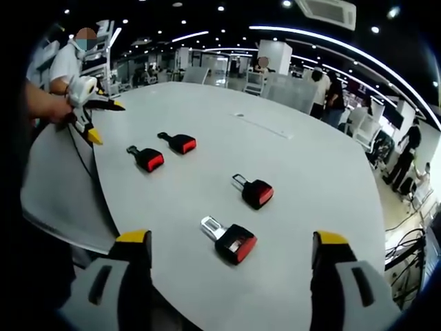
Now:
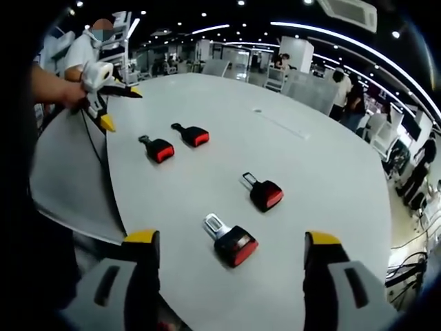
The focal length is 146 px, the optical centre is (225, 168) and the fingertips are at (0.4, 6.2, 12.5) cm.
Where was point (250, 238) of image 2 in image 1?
[249, 234]
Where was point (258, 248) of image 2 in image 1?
[257, 243]
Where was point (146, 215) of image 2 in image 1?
[142, 222]
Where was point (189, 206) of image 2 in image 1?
[184, 211]
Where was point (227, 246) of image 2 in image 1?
[228, 244]
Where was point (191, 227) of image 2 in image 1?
[189, 230]
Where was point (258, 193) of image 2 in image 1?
[250, 192]
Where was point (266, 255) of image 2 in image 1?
[266, 250]
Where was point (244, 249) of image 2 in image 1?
[245, 246]
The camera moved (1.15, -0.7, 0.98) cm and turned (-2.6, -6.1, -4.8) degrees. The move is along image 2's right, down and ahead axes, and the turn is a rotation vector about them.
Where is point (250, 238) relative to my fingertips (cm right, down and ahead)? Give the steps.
In image 1: (249, 234)
Lens distortion: small
With the camera's turn undone = (249, 234) rotated by (2.6, 6.1, 4.8) degrees = (259, 230)
Parallax in x = 259 - 250 = 9 px, too small to triangulate
Depth by eye ~ 18.2 cm
Right of the camera ~ 3.5 cm
Down from the camera ~ 9.5 cm
Offset = (right, down, depth) - fingertips = (3.5, 9.5, 18.2) - (0.4, 6.2, 12.5) = (3.1, 3.3, 5.7) cm
Would the fingertips close on that exact spot? no
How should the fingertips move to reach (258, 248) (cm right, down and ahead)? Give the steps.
In image 1: (257, 243)
Lens distortion: too large to triangulate
Depth by eye ~ 19.9 cm
Right of the camera ~ 5.2 cm
Down from the camera ~ 12.5 cm
Offset = (right, down, depth) - fingertips = (5.2, 12.5, 19.9) - (0.4, 6.2, 12.5) = (4.8, 6.3, 7.4) cm
Would the fingertips close on that exact spot? no
